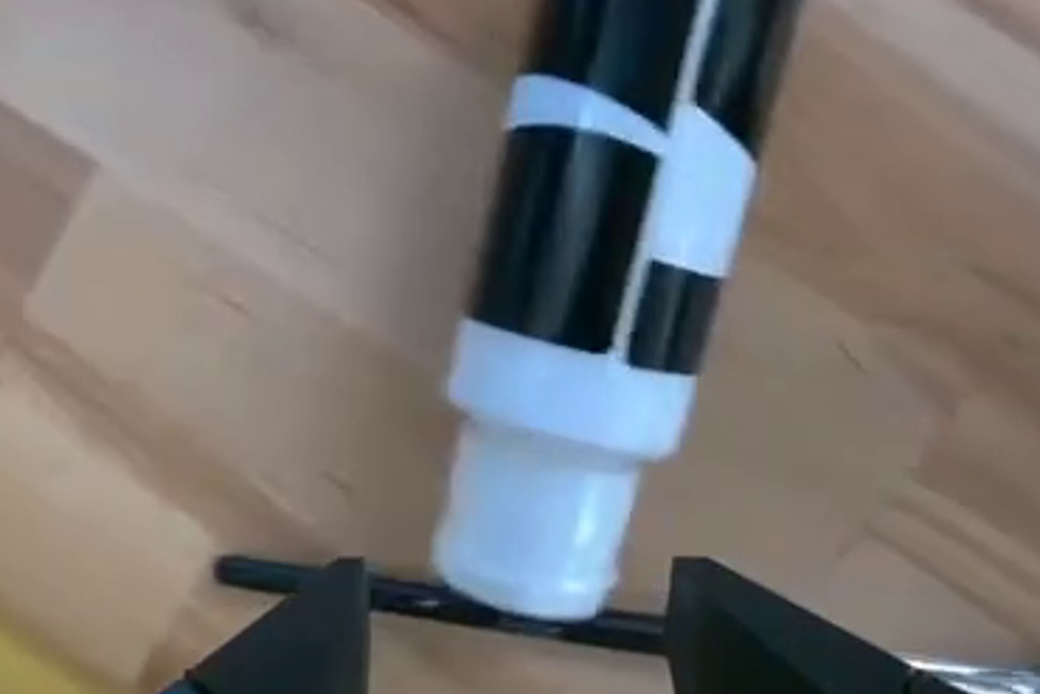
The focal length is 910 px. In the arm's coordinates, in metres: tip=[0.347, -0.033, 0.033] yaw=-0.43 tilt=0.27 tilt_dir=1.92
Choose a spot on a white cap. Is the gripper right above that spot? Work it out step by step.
White cap: at (538, 512)
Where the gripper would land: (545, 550)
Error right in the picture ~ -0.001 m
Error up in the picture ~ 0.005 m
Picture right, in the arm's axes = (cos(yaw), sin(yaw)) = (cos(-0.43), sin(-0.43)) = (0.909, -0.417)
Picture up, in the arm's axes = (-sin(yaw), cos(yaw)) = (0.417, 0.909)
Move = error right * picture right + error up * picture up = -0.001 * (0.909, -0.417) + 0.005 * (0.417, 0.909) = (0.001, 0.005) m
Goal = tip + move = (0.347, -0.033) + (0.001, 0.005) = (0.348, -0.028) m
Length of the move = sqrt(0.001**2 + 0.005**2) = 0.005 m
Lined up (within 0.02 m)? 0.005 < 0.02, so yes
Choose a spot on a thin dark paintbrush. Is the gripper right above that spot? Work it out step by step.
Thin dark paintbrush: at (408, 599)
Where the gripper would land: (545, 550)
Error right in the picture ~ -0.026 m
Error up in the picture ~ -0.018 m
Picture right, in the arm's axes = (cos(yaw), sin(yaw)) = (cos(-0.43), sin(-0.43)) = (0.909, -0.417)
Picture up, in the arm's axes = (-sin(yaw), cos(yaw)) = (0.417, 0.909)
Move = error right * picture right + error up * picture up = -0.026 * (0.909, -0.417) + (-0.018) * (0.417, 0.909) = (-0.031, -0.006) m
Goal = tip + move = (0.347, -0.033) + (-0.031, -0.006) = (0.316, -0.039) m
Length of the move = sqrt((-0.031)**2 + (-0.006)**2) = 0.032 m
Lined up (within 0.02 m)? 0.032 >= 0.02, so no
